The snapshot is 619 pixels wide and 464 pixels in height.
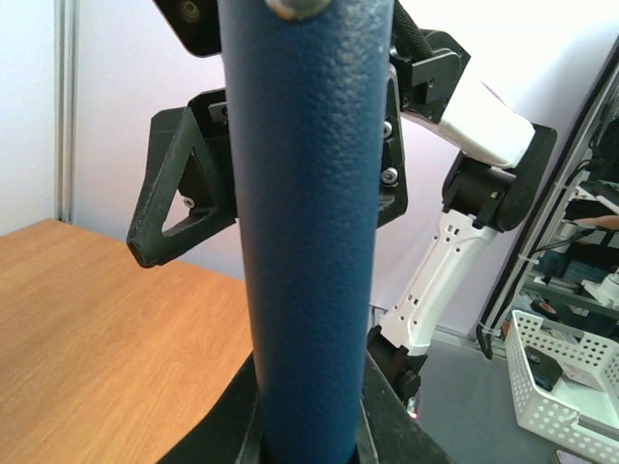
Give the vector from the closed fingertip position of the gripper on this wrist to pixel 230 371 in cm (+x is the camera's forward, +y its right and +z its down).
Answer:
(49.2, -11.9, 18.8)

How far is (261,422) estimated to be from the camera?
59mm

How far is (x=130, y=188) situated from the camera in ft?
2.80

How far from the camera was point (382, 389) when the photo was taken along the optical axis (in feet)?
0.22

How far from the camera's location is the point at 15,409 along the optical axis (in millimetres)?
450

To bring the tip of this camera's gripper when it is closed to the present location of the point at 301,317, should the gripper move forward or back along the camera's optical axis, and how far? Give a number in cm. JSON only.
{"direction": "back", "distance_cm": 5.1}

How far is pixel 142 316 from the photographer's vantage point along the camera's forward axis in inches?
25.51

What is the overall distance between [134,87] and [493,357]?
93.9 cm

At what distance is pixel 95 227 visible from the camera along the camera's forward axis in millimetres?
902

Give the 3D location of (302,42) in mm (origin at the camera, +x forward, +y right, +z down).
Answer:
(36, 0, -18)

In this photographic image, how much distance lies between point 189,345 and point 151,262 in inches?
20.54

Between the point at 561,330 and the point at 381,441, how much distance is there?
96.9 centimetres

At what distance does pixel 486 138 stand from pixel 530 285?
995 mm

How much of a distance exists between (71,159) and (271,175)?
975 mm

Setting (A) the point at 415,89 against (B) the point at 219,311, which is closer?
(A) the point at 415,89

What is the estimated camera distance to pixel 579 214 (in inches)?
27.83

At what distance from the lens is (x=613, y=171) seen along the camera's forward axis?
0.64 metres

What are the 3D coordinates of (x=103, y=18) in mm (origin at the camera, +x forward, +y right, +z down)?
(736, -400, -413)

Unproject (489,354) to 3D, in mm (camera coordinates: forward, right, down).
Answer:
(784, 383, 261)

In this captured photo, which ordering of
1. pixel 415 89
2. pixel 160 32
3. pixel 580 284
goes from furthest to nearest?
pixel 580 284, pixel 160 32, pixel 415 89

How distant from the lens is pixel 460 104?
1.010ft

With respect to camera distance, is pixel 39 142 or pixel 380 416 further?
pixel 39 142

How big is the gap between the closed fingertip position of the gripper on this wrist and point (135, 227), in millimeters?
86

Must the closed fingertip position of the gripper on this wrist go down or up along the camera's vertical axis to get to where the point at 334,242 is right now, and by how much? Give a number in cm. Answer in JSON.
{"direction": "up", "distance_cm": 3.2}

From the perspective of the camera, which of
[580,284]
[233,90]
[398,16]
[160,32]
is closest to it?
[233,90]

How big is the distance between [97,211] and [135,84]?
314mm

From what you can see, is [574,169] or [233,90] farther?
[574,169]
